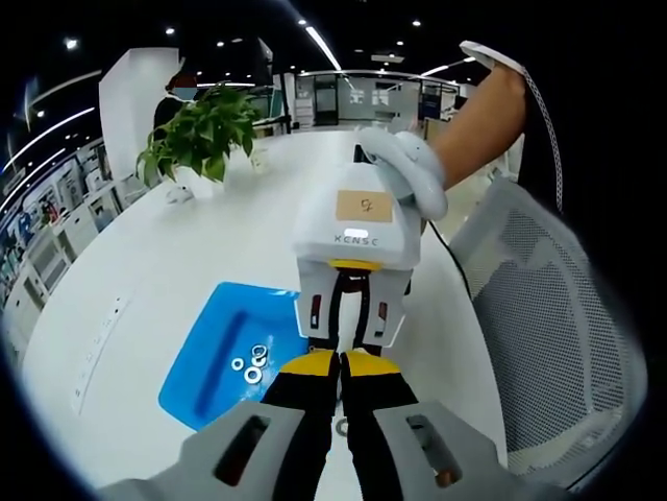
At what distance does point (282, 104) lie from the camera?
1425 millimetres

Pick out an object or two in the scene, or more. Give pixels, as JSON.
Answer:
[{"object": "mesh chair", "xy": [542, 346]}]

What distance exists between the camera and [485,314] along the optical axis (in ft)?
0.937

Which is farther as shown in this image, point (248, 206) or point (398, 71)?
point (398, 71)

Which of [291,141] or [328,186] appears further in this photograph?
[291,141]

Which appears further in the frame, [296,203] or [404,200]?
[296,203]

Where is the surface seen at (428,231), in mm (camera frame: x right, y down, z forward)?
(177, -40, 402)

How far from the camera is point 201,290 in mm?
293

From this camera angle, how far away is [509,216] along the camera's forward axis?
26.1cm

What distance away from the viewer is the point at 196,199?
58.5 cm

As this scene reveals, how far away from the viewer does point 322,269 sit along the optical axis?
161 mm

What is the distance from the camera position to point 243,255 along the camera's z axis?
1.183 feet

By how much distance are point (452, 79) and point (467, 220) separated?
644.9cm

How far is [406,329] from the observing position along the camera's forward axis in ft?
0.793

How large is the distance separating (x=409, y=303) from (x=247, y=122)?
0.570 meters

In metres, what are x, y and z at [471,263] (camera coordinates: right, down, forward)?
(0.233, 0.020, 0.333)

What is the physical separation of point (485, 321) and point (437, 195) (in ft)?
0.944

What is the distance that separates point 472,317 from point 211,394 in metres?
0.329
